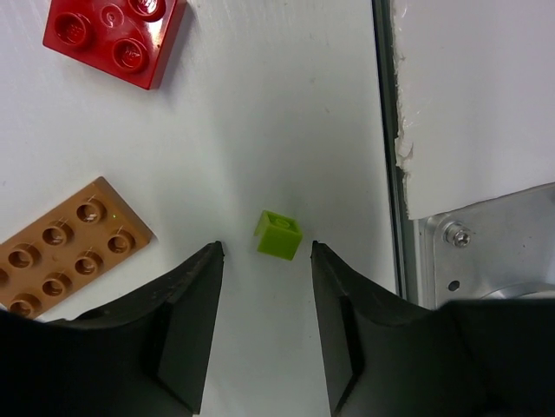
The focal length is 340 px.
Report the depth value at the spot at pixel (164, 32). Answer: 10.3 cm
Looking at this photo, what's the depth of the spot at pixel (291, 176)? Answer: 14.5 cm
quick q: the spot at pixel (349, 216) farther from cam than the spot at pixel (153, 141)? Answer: yes
